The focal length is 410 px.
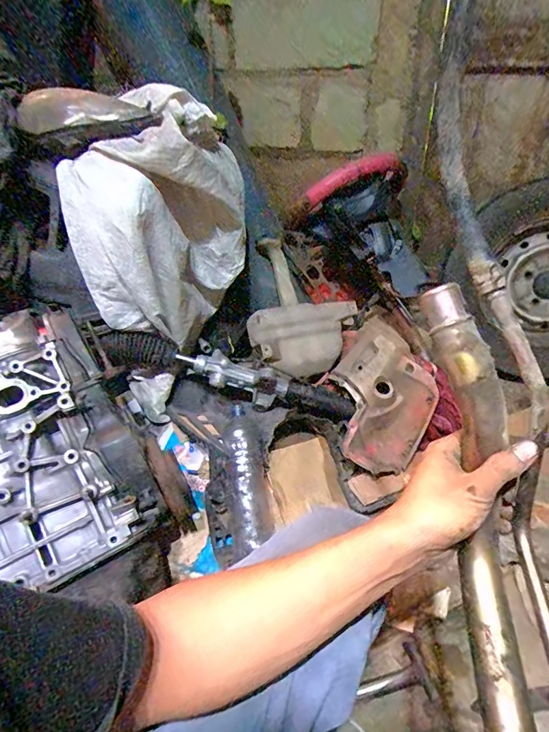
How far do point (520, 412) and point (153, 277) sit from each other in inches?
39.33

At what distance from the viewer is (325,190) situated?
1018mm

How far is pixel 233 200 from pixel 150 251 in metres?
0.20

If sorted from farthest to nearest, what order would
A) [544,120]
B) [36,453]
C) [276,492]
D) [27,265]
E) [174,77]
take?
1. [544,120]
2. [276,492]
3. [27,265]
4. [174,77]
5. [36,453]

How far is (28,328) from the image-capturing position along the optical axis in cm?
71.3

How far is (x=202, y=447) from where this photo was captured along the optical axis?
98.1 centimetres

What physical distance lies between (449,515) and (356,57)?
1166 millimetres

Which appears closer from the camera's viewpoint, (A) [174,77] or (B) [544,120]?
(A) [174,77]

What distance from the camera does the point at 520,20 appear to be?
942mm

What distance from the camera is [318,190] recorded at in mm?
1017

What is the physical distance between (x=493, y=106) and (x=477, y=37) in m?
0.16

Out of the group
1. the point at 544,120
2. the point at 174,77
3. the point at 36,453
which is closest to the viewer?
the point at 36,453

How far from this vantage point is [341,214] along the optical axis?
1.07 m

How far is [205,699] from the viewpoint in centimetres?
32.4

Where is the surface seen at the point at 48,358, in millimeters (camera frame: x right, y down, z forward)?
(-388, -14, 702)

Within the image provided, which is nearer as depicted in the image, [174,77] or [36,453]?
[36,453]

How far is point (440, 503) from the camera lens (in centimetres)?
32.1

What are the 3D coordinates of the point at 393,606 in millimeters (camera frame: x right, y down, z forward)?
(217, 440, 747)

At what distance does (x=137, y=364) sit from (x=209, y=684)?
2.444 ft

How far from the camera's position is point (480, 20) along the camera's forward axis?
94.6cm

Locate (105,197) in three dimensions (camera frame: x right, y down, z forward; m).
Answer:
(-0.319, -0.319, 0.774)

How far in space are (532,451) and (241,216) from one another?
741 mm
